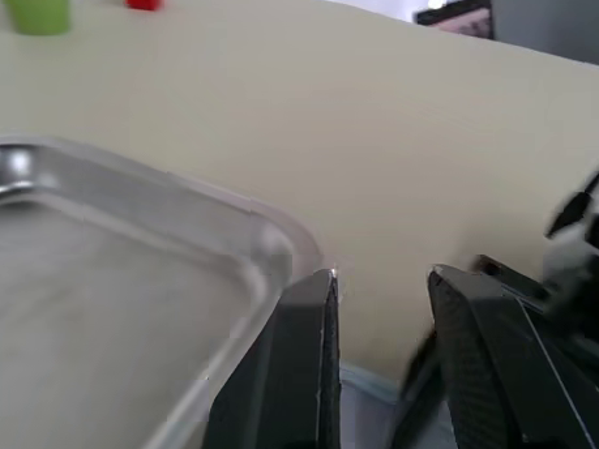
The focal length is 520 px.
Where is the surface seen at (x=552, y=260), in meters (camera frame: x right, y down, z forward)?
(0.094, 0.013, 0.183)

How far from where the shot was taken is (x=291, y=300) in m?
0.081

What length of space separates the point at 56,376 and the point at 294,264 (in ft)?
0.336

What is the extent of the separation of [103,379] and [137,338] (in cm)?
2.2

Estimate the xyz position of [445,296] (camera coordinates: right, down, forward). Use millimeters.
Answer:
(26, 13, 88)

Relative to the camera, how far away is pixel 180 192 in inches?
9.97

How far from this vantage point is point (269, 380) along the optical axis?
0.217 ft

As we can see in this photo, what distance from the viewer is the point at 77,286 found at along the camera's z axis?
0.239 m

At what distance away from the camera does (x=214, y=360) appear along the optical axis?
0.198 meters

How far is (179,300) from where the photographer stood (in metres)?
0.231

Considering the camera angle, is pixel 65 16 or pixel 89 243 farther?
pixel 65 16

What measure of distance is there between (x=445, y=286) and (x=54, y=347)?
175 millimetres

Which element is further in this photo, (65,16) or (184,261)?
(65,16)

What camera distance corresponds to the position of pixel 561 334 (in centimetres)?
16.0

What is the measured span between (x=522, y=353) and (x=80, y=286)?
21.6cm

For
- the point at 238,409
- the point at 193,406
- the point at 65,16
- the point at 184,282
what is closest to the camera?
the point at 238,409

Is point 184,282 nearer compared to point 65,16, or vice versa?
point 184,282

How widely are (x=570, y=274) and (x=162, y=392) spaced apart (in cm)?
15.1

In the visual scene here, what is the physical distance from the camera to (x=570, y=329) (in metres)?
0.158

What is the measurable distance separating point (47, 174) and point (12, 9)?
0.283 meters

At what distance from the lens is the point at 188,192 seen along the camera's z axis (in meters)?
0.251

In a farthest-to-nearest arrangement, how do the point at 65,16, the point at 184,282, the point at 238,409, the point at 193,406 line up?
the point at 65,16 > the point at 184,282 > the point at 193,406 > the point at 238,409

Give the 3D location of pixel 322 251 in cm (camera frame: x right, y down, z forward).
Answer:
(1.3, 1.4, 26.7)
